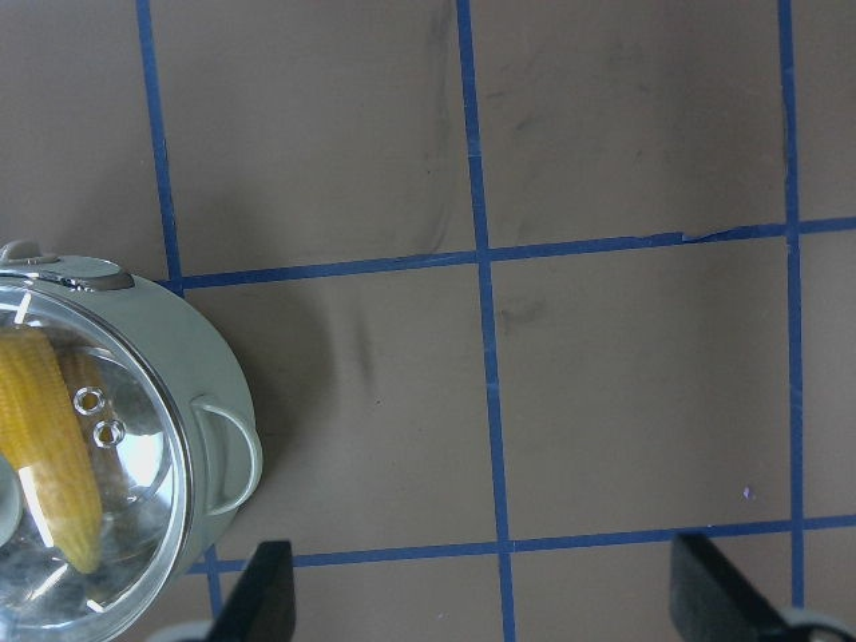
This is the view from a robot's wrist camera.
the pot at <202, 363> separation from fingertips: 28.5 centimetres.
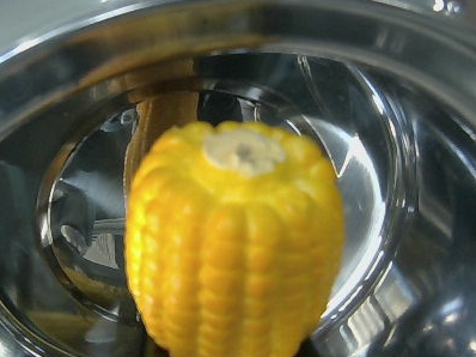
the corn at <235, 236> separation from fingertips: 6.6 centimetres.
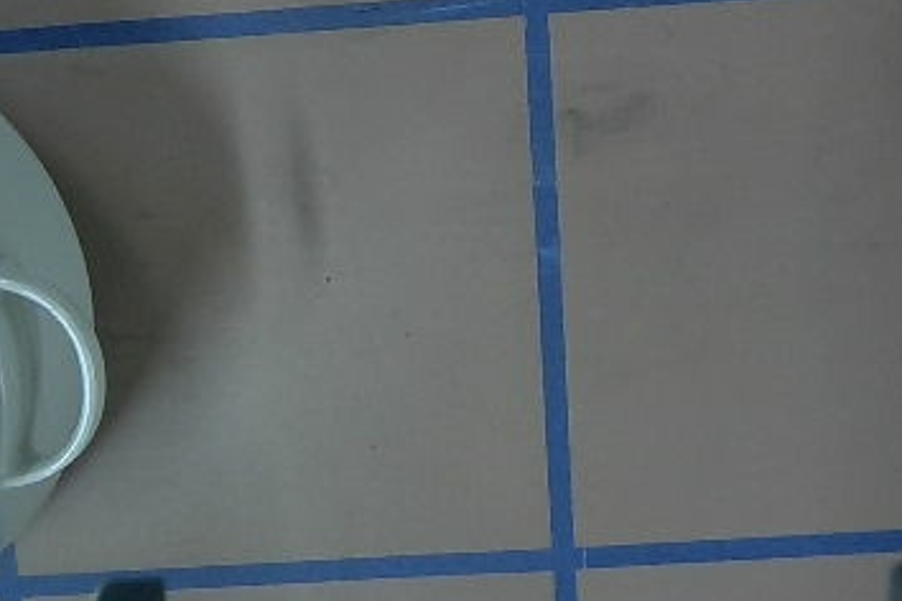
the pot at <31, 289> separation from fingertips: 25.1 centimetres.
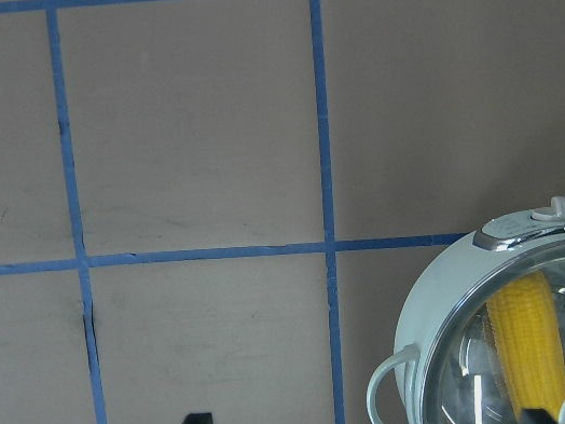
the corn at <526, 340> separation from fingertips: 27.8 centimetres.
